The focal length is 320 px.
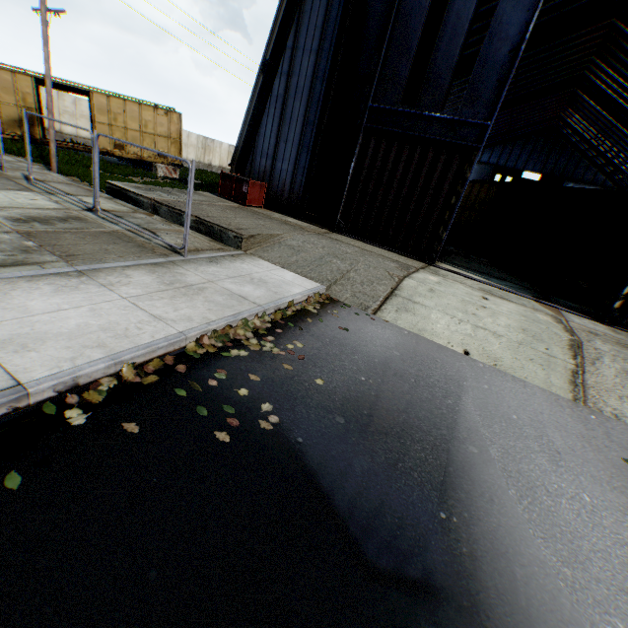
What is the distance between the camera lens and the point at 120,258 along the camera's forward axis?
665 centimetres

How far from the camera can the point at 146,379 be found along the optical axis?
3880 mm

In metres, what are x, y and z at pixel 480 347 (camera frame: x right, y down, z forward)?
(3.86, 0.78, 7.29)

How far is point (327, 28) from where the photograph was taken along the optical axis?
1273 cm

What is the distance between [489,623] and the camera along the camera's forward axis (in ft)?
7.91

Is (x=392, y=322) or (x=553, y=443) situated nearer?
(x=553, y=443)

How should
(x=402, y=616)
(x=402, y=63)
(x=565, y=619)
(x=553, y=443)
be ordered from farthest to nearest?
(x=402, y=63) > (x=553, y=443) > (x=565, y=619) > (x=402, y=616)

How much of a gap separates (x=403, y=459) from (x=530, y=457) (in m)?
2.04

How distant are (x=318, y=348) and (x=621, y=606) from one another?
4372mm

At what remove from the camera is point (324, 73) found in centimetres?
1320

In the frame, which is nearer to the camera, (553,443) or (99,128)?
(553,443)

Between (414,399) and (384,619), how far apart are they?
299 cm

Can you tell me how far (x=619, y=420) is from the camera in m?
5.99

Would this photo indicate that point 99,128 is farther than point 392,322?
Yes

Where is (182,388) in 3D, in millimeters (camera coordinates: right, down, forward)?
(-1613, 929, 3892)

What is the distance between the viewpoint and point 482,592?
2603 mm

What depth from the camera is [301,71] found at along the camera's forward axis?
1366cm

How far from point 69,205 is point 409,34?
12.8m

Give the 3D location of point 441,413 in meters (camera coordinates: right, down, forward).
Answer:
(1.93, 1.51, 4.77)

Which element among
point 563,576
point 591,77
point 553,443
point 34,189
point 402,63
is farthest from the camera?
point 591,77

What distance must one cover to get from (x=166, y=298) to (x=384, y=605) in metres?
5.08

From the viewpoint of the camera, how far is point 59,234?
707 cm

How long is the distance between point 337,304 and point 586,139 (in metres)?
52.0
